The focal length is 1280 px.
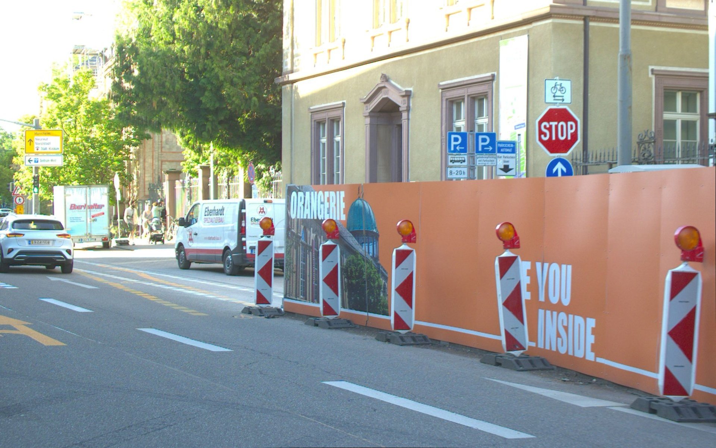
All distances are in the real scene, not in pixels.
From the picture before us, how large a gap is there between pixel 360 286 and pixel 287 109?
28337 millimetres

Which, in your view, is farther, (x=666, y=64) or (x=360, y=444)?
(x=666, y=64)

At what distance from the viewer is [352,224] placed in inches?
712

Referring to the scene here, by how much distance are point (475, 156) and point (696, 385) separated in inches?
579

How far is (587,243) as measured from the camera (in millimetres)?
12770

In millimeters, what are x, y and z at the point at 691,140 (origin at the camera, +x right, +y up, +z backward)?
(7465, 1733, -28438)

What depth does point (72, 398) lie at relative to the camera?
33.2ft

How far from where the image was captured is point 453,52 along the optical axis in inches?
1240

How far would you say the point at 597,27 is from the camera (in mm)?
27084

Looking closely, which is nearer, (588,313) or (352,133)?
(588,313)

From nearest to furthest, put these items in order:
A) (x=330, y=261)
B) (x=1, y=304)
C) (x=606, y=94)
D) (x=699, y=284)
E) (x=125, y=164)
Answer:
(x=699, y=284) → (x=330, y=261) → (x=1, y=304) → (x=606, y=94) → (x=125, y=164)

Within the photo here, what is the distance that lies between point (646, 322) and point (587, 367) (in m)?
1.37

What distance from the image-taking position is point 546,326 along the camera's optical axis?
44.5 feet

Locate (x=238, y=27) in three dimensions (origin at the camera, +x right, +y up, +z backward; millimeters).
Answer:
(-3894, 6324, -42497)

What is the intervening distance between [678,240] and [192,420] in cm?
436

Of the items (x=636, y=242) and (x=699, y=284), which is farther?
(x=636, y=242)

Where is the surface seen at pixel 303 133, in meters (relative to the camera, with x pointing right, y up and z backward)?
(-1.67, 2.73, -41.08)

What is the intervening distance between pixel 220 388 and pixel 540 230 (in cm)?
448

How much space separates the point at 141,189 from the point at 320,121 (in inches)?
1112

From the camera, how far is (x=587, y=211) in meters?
12.8

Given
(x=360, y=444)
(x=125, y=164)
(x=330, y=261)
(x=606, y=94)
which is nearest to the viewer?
(x=360, y=444)

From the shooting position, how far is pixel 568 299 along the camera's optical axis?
1322 cm

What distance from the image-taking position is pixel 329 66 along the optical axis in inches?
1515
